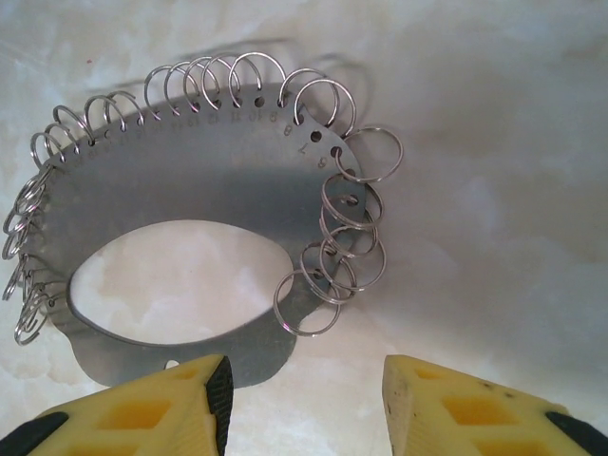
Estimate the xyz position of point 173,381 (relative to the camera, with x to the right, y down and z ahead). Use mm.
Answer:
(-27, 30, 76)

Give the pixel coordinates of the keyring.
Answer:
[191, 199]

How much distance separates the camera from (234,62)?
0.509 ft

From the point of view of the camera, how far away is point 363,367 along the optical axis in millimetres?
127

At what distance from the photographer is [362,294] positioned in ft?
0.424

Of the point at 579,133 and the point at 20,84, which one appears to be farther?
the point at 20,84

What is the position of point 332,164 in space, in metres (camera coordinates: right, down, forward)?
(0.010, -0.024, 0.136)

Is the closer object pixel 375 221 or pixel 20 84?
pixel 375 221

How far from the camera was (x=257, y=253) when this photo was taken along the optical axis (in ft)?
0.472

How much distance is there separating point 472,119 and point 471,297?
2.28 inches

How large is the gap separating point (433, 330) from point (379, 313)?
18 millimetres

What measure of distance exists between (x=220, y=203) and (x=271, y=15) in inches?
3.12

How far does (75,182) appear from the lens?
18.1 centimetres

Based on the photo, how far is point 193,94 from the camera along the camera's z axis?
161mm

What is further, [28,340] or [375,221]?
[28,340]

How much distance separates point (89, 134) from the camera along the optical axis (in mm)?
177

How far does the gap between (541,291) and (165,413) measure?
107 mm

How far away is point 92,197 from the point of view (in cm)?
17.6
